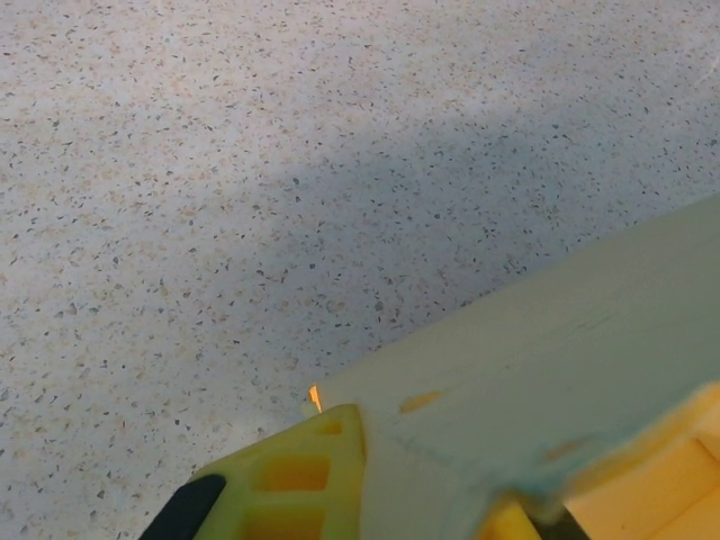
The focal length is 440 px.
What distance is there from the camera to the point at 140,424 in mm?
183

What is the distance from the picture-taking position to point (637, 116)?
29.0cm

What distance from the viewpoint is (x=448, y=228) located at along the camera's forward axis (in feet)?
0.78

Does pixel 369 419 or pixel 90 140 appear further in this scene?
pixel 90 140

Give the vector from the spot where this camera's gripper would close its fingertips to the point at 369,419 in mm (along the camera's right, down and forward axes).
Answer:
(1, -5, -8)

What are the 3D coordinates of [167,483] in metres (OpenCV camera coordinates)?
(-0.077, 0.086, 0.174)

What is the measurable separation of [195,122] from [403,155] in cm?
12.2

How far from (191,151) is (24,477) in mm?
169

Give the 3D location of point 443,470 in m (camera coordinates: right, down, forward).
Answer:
(0.013, 0.031, 0.068)

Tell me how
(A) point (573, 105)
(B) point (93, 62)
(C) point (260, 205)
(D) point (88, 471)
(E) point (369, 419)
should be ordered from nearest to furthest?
1. (E) point (369, 419)
2. (D) point (88, 471)
3. (C) point (260, 205)
4. (B) point (93, 62)
5. (A) point (573, 105)

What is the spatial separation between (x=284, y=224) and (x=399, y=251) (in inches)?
2.45

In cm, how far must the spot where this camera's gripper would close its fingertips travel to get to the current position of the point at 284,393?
10.8

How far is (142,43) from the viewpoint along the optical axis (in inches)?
10.81

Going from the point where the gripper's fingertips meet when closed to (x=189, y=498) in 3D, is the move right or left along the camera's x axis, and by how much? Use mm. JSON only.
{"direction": "left", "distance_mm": 24}

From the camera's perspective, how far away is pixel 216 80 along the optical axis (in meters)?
0.27

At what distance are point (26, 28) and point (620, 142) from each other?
381 mm

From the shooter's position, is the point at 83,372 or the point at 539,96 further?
the point at 539,96

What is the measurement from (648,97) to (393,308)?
0.24m

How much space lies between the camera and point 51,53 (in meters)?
0.26

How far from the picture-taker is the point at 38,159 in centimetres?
23.2

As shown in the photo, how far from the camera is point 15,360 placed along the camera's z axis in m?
0.19

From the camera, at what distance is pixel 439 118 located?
0.891ft

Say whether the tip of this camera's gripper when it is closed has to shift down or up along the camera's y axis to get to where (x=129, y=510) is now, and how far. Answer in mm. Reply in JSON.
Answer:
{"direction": "down", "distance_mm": 60}

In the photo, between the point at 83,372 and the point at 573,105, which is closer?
the point at 83,372

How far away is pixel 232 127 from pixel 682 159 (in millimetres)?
282

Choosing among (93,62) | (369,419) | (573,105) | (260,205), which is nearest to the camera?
(369,419)

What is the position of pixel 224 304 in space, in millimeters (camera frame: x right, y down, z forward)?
(-64, 17, 208)
